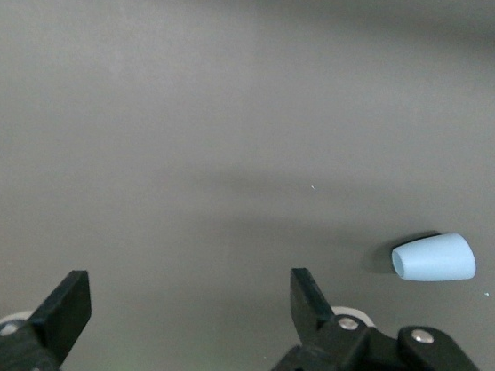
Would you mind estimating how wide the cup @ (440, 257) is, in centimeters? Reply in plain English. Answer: The real width of the cup @ (440, 257) is roughly 7.2 centimeters.
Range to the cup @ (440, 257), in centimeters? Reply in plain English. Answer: From the viewpoint of this photo, the cup @ (440, 257) is 57.3 centimeters away.
